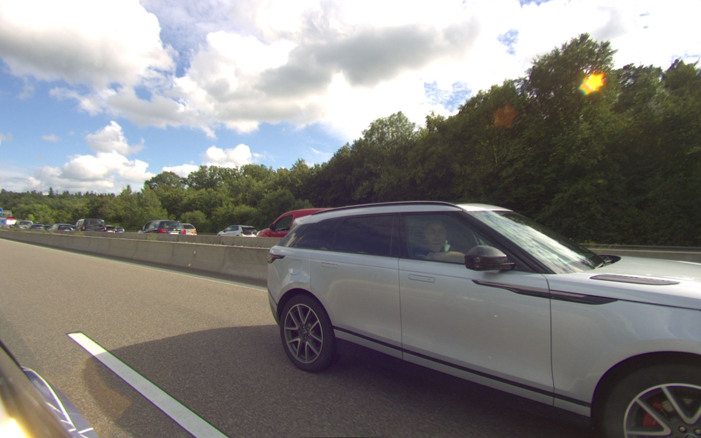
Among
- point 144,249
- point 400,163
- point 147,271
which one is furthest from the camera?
point 400,163

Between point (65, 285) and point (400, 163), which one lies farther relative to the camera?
point (400, 163)

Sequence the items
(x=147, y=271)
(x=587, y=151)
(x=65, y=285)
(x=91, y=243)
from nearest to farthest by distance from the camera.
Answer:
1. (x=65, y=285)
2. (x=147, y=271)
3. (x=91, y=243)
4. (x=587, y=151)

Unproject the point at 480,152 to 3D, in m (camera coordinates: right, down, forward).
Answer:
(15.58, -7.34, 41.93)

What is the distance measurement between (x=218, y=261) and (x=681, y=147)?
4223cm

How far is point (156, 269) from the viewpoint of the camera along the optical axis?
12.2 meters

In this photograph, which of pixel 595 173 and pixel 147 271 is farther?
pixel 595 173

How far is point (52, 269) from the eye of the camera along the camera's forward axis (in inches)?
489

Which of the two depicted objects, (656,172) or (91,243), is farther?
(656,172)

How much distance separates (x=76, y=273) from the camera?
1147 cm

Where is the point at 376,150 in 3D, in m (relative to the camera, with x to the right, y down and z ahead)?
(4.72, -9.64, 54.02)

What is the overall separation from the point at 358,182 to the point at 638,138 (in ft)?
115

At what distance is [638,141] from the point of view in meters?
36.0

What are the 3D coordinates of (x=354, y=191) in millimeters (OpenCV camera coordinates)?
(1562, -4237, 59861)

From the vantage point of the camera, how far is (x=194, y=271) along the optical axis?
11.4 metres

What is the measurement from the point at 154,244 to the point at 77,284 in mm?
4920

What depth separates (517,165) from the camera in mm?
37066

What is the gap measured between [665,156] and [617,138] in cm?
448

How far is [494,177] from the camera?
43.4 metres

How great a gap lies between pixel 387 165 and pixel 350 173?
33.2ft

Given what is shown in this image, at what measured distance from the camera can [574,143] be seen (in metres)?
32.9

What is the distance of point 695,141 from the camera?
3366 cm

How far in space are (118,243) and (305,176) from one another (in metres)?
48.1
